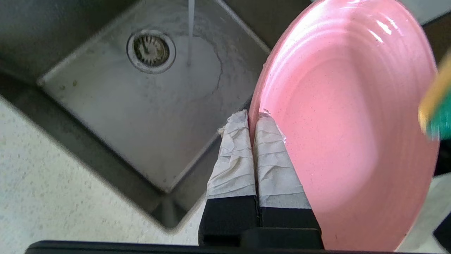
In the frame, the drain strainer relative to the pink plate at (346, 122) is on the left.
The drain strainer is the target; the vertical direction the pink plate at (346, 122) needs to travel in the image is up.
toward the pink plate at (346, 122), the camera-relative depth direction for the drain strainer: closer
